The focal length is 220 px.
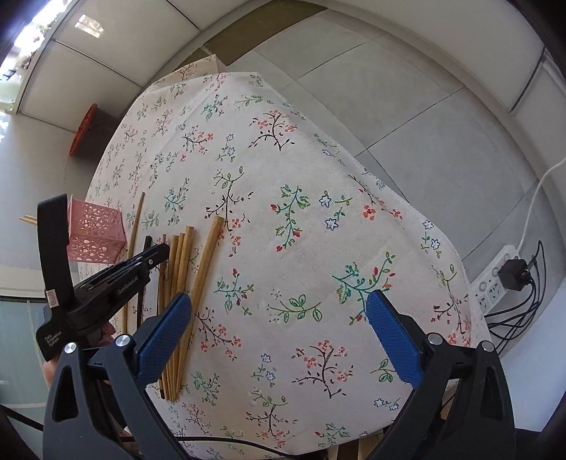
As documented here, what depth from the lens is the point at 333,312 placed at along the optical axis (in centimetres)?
15.1

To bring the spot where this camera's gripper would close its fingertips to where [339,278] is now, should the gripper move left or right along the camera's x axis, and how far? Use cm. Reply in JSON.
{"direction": "right", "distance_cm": 4.2}

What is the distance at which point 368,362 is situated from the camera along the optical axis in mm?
134

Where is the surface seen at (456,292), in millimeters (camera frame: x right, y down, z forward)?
(145, 48, 129)

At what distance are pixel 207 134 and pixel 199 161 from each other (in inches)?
1.38

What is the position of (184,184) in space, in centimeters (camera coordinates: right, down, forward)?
(-10.9, -5.6, 23.0)

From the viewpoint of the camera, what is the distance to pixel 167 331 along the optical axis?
8.3 cm

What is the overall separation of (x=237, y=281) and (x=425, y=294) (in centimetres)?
15.4

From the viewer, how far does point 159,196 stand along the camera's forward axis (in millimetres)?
249

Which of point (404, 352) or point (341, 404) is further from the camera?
point (341, 404)

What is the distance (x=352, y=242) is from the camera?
0.151 metres

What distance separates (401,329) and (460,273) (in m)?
0.114

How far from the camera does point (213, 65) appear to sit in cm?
35.6

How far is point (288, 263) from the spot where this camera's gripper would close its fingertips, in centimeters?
4.3

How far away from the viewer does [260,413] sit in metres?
0.162

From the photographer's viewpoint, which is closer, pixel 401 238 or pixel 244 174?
pixel 401 238

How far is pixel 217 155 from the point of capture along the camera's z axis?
214 mm

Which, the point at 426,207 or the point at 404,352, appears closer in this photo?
the point at 404,352

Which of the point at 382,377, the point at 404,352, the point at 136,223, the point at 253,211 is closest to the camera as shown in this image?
the point at 404,352

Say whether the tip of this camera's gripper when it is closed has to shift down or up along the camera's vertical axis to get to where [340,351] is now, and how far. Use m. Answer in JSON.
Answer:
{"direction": "down", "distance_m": 0.053}

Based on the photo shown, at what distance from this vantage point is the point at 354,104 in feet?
1.387

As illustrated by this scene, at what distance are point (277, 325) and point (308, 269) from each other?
2.09 inches

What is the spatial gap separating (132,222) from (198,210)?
0.148m

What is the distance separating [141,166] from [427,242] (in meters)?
0.386

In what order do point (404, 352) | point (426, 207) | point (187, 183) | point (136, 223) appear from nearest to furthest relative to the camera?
1. point (404, 352)
2. point (187, 183)
3. point (136, 223)
4. point (426, 207)

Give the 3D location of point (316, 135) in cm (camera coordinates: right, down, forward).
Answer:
(3.4, -9.2, 18.8)

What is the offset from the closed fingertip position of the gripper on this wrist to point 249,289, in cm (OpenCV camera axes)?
(-2.6, 1.1, 5.2)
